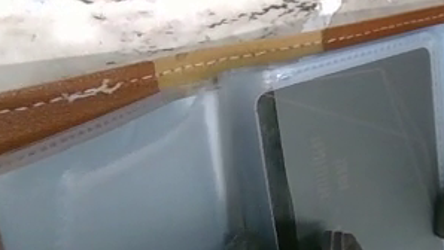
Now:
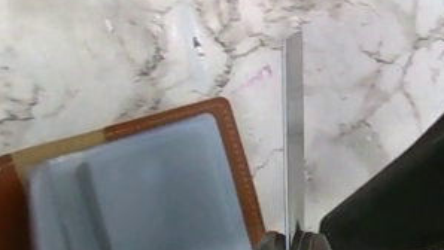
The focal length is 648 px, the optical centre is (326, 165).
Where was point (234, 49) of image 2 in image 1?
out of view
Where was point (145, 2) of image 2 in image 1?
out of view
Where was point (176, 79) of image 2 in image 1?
out of view
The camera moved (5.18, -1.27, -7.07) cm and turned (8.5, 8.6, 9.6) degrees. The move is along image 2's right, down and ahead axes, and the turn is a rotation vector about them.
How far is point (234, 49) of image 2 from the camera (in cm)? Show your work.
In image 1: out of view, so can't triangulate
Estimated depth ≈ 28.2 cm
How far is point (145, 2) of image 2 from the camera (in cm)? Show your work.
In image 1: out of view, so can't triangulate
Estimated depth ≈ 25.0 cm
